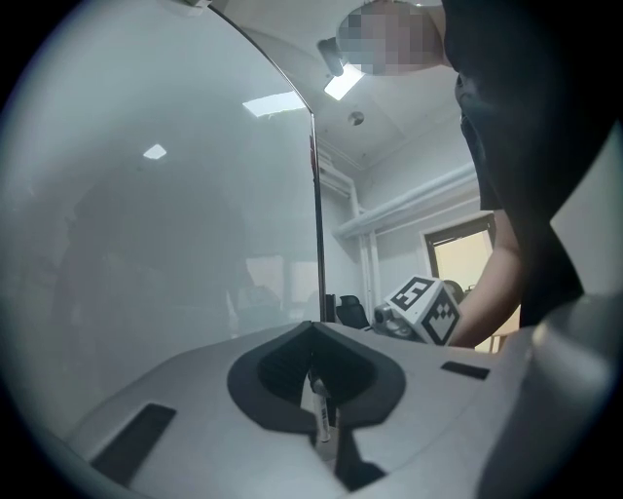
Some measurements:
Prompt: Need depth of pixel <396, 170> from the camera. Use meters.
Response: I'd say 1.804m.

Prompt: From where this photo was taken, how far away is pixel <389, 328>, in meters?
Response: I'd estimate 0.155m.

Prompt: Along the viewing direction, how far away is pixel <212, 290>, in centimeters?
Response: 10.8cm.

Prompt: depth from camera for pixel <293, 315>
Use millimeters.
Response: Somewhere near 190mm.

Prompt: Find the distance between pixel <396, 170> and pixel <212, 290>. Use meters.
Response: I'd say 2.455m.

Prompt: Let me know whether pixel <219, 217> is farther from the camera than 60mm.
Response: Yes.

